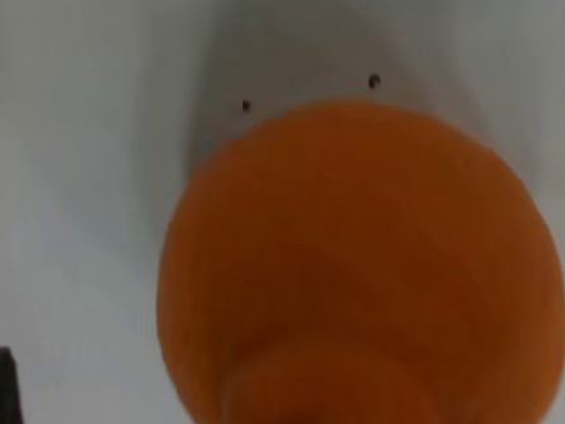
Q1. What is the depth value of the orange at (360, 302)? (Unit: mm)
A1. 129 mm

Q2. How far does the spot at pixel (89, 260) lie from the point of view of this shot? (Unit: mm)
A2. 202 mm

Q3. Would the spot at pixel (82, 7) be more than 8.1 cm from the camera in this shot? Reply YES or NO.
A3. YES

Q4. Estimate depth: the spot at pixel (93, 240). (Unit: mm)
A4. 200 mm

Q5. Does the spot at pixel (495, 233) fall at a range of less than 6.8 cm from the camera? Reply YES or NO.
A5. NO

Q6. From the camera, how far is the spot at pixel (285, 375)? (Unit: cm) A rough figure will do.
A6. 12 cm

